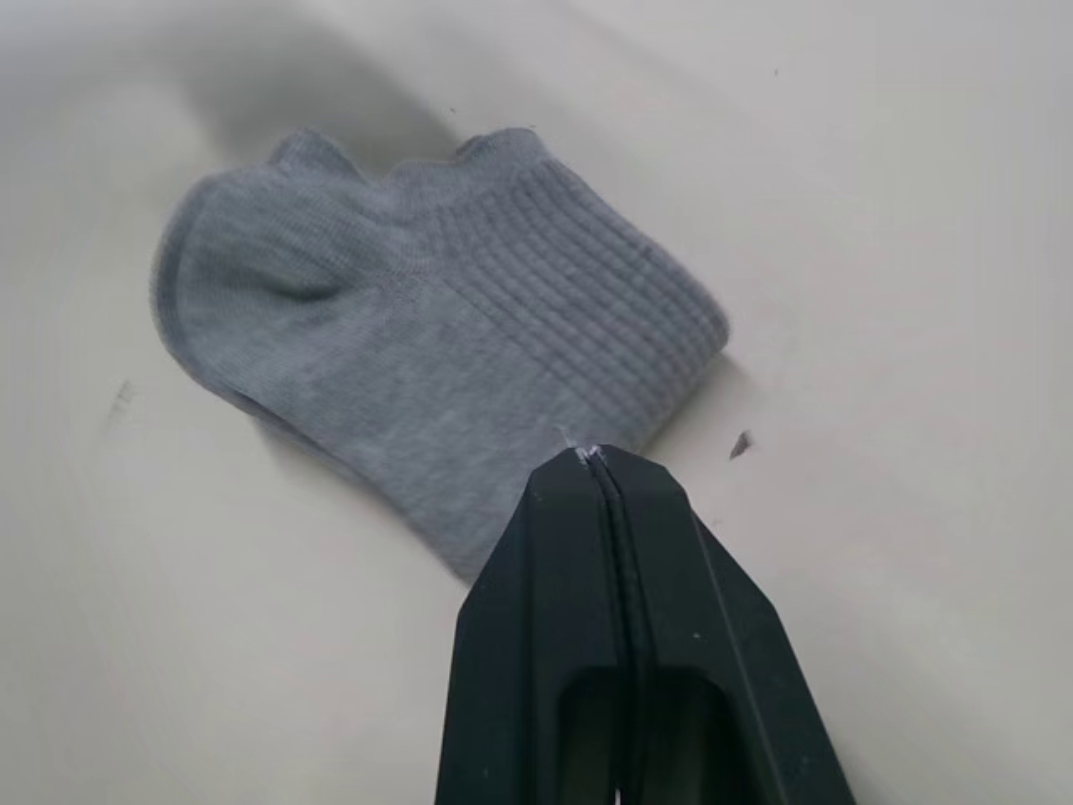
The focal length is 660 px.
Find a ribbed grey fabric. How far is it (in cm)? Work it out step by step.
Location: (438, 322)
Opposite edges: (303, 446), (558, 161)
Apparent span = √((558 - 303)² + (446 - 161)²) = 382 px
Physical span ≈ 9.3 cm
Distance = focal length · physical span / apparent span = 660 · 9.3 / 382 = 16.1 cm
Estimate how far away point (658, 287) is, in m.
0.145
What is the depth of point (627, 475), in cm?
8.1
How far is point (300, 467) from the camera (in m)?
0.161
